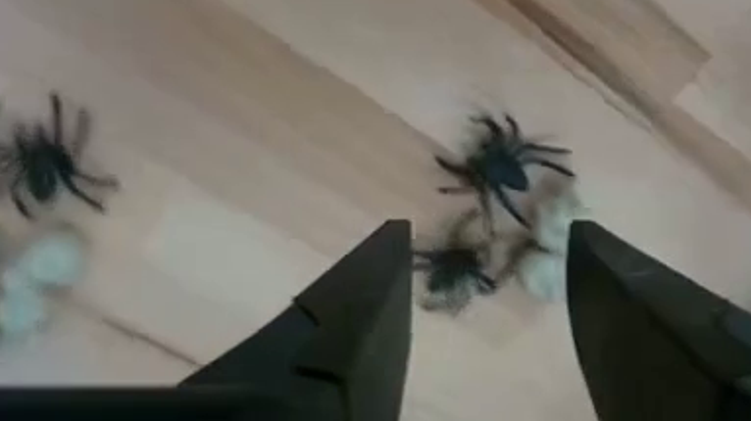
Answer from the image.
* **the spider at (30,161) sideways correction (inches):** left 4.3
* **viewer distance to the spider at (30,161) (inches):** 5.9
